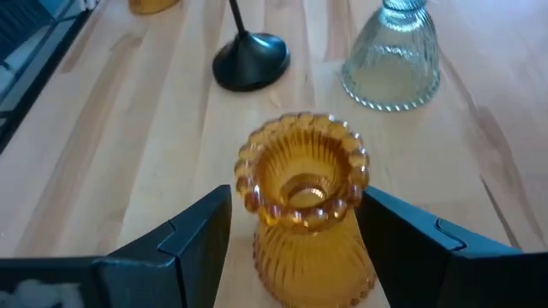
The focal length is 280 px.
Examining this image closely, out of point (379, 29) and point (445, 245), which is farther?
point (379, 29)

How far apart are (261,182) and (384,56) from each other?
0.139 meters

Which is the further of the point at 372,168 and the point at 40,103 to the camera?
the point at 40,103

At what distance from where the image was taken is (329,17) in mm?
266

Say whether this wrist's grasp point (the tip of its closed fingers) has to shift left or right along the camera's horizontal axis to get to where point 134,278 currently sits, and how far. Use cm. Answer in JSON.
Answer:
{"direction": "left", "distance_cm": 3.1}

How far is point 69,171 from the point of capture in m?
0.214

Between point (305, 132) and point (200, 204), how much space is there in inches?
1.75

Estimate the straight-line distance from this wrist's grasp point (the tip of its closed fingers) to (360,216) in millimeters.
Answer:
24

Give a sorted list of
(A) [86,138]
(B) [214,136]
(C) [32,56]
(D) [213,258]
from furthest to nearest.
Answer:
(C) [32,56] → (A) [86,138] → (B) [214,136] → (D) [213,258]

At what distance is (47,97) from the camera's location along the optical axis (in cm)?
27.5

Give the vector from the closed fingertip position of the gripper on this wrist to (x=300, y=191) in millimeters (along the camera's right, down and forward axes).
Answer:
(1, -3, 3)

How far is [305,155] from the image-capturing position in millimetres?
107

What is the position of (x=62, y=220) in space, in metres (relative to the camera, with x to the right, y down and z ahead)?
(-0.145, 0.046, 0.190)

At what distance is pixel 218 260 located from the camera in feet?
0.286

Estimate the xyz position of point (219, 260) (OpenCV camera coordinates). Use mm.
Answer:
(-17, 34, 88)

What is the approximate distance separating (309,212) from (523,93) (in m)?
0.191

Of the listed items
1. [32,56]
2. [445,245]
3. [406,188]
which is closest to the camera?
[445,245]

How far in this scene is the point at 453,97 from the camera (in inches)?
7.53

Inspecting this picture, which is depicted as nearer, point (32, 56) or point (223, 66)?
point (223, 66)

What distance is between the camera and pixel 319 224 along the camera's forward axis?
3.41 inches

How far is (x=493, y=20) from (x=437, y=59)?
0.278 ft

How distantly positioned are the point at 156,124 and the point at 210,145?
0.186 ft

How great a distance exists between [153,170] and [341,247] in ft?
0.477

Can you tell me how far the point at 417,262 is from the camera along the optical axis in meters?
0.070

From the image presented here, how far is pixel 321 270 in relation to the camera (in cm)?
11.8

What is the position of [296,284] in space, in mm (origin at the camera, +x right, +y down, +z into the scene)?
(11, 58, 122)

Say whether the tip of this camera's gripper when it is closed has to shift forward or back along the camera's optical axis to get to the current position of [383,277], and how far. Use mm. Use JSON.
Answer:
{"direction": "back", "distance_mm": 23}
